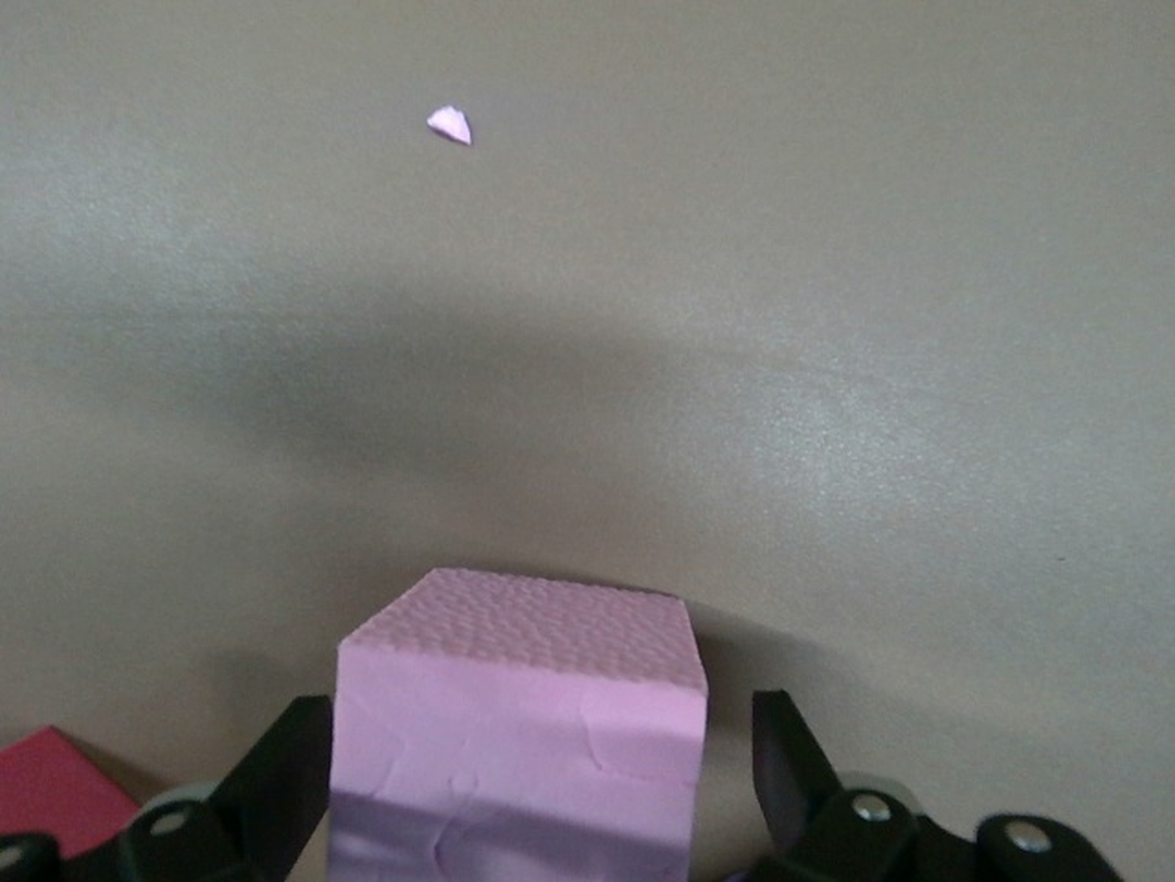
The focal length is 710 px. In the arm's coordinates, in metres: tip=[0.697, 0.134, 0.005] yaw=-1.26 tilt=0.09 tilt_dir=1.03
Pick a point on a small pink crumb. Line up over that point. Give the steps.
Small pink crumb: at (450, 124)
Where the gripper would land: (545, 702)
Error right in the picture: about -0.021 m
Error up in the picture: about 0.134 m
Picture right, in the arm's axes = (cos(yaw), sin(yaw)) = (cos(-1.26), sin(-1.26)) = (0.306, -0.952)
Picture up, in the arm's axes = (-sin(yaw), cos(yaw)) = (0.952, 0.306)
Move = error right * picture right + error up * picture up = -0.021 * (0.306, -0.952) + 0.134 * (0.952, 0.306) = (0.121, 0.061) m
Goal = tip + move = (0.697, 0.134) + (0.121, 0.061) = (0.818, 0.195) m
Length of the move = sqrt(0.121^2 + 0.061^2) = 0.136 m
Already lined up (within 0.02 m)? 0.136 >= 0.02, so no
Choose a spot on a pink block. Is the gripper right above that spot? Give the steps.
Pink block: at (524, 735)
Where the gripper would land: (545, 702)
Error right in the picture: about 0.004 m
Error up in the picture: about 0.018 m (measured in the arm's xy plane; from this camera angle, the point appears below the landing spot)
Picture right, in the arm's axes = (cos(yaw), sin(yaw)) = (cos(-1.26), sin(-1.26)) = (0.306, -0.952)
Picture up, in the arm's axes = (-sin(yaw), cos(yaw)) = (0.952, 0.306)
Move = error right * picture right + error up * picture up = 0.004 * (0.306, -0.952) + 0.018 * (0.952, 0.306) = (0.018, 0.002) m
Goal = tip + move = (0.697, 0.134) + (0.018, 0.002) = (0.715, 0.136) m
Length of the move = sqrt(0.018^2 + 0.002^2) = 0.018 m
Lined up (within 0.02 m)? 0.018 < 0.02, so yes
